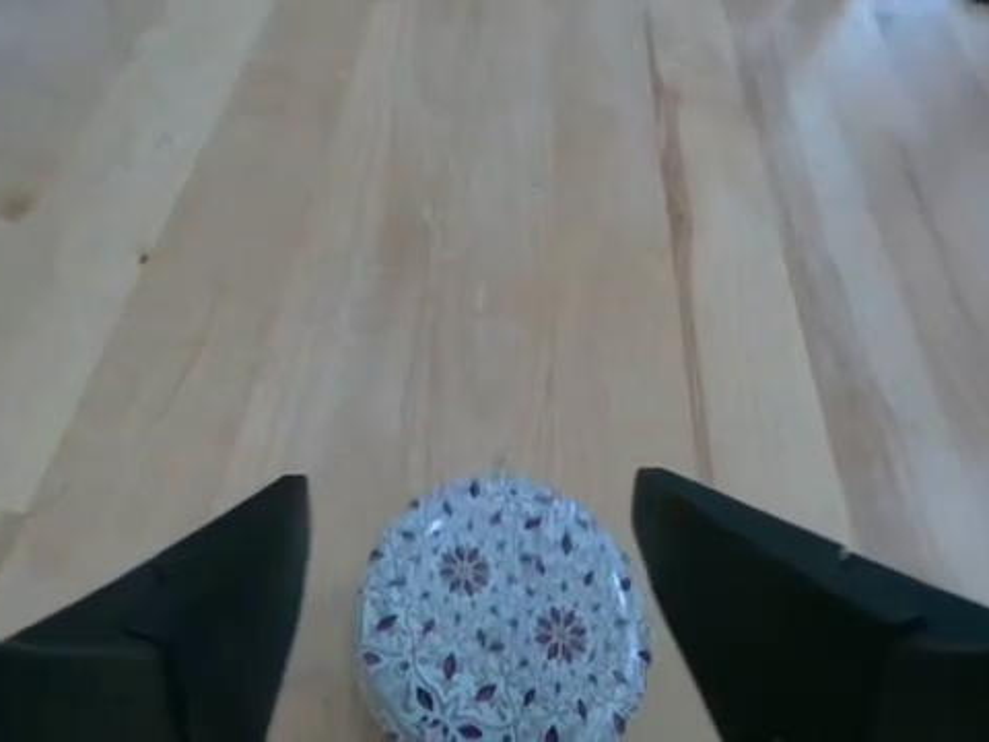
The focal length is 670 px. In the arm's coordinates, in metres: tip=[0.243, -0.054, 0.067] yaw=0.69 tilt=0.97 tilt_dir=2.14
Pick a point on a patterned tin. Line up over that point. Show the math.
Patterned tin: at (501, 611)
Where the gripper would land: (425, 568)
Offset right in the picture ≈ 0.016 m
Offset up in the picture ≈ -0.009 m
Picture right, in the arm's axes = (cos(yaw), sin(yaw)) = (cos(0.69), sin(0.69)) = (0.771, 0.637)
Picture up, in the arm's axes = (-sin(yaw), cos(yaw)) = (-0.637, 0.771)
Move = offset right × picture right + offset up × picture up = 0.016 × (0.771, 0.637) + (-0.009) × (-0.637, 0.771) = (0.018, 0.003) m
Target = tip + move = (0.243, -0.054) + (0.018, 0.003) = (0.261, -0.051) m
Length of the move = √(0.018² + 0.003²) = 0.018 m
Lined up before moving (within 0.02 m)? 0.018 < 0.02, so yes
